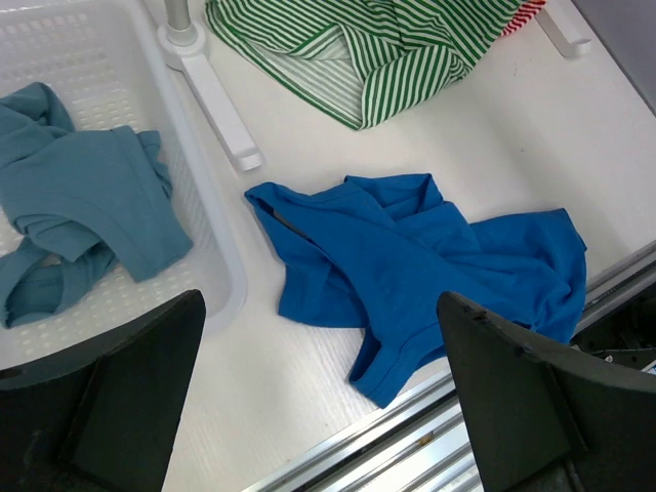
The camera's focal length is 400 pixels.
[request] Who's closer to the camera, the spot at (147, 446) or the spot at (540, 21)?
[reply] The spot at (147, 446).
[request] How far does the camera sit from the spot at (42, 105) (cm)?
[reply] 38.5 cm.
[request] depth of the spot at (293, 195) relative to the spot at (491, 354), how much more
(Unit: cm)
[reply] 32.4 cm.
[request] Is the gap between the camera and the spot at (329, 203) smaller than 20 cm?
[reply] No.
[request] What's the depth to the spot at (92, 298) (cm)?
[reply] 39.6 cm.
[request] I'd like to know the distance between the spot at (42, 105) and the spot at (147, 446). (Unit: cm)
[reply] 41.4 cm.
